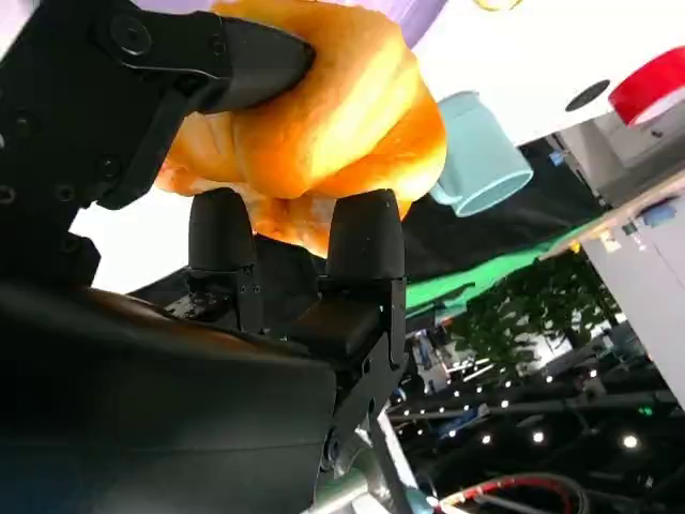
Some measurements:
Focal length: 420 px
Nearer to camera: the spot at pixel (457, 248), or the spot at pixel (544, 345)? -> The spot at pixel (457, 248).
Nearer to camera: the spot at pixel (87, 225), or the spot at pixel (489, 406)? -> The spot at pixel (87, 225).
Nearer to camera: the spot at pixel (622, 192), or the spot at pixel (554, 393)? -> The spot at pixel (622, 192).
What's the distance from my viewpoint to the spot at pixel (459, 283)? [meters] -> 0.97 meters.
